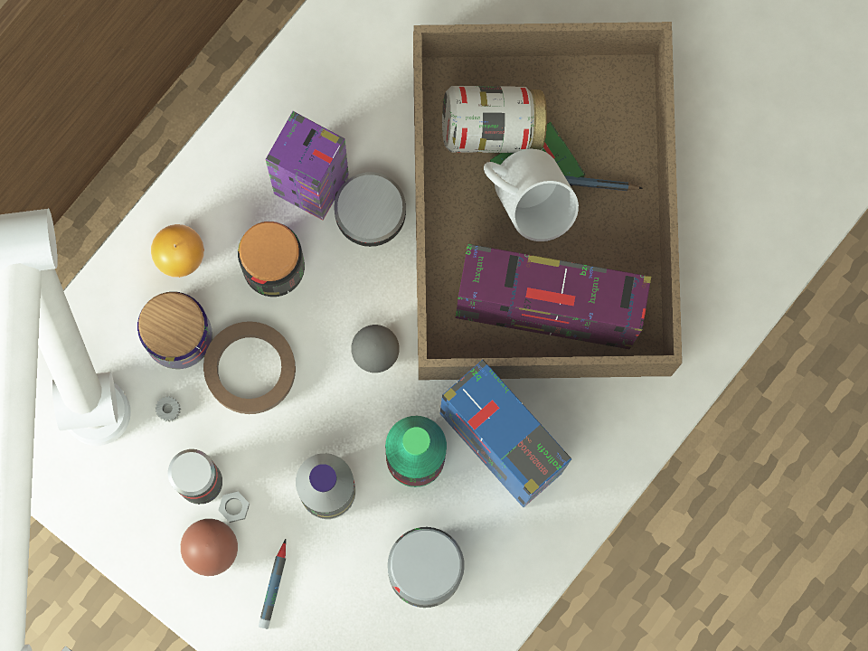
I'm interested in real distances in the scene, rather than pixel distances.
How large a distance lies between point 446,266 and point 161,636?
839 millimetres

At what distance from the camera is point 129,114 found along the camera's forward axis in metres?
3.638

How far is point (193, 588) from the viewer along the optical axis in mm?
3026

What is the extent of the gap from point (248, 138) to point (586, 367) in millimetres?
499

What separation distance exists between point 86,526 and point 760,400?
1.091 meters

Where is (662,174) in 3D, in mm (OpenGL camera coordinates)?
(269, 177, -3050)

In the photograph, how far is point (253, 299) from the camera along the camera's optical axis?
3076 millimetres

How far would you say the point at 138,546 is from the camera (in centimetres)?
303.2

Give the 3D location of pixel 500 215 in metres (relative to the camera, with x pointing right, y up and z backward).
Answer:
(0.079, 0.131, -3.091)

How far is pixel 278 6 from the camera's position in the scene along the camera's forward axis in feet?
12.313

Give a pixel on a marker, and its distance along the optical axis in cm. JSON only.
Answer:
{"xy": [273, 588], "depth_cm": 301.5}

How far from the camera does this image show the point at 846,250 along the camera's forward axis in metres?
3.711

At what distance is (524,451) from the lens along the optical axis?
2859mm

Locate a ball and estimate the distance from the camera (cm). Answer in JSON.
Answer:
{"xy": [209, 547], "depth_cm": 296.7}

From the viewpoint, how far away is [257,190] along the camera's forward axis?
3.095 meters

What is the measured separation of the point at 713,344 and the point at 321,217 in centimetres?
49.0
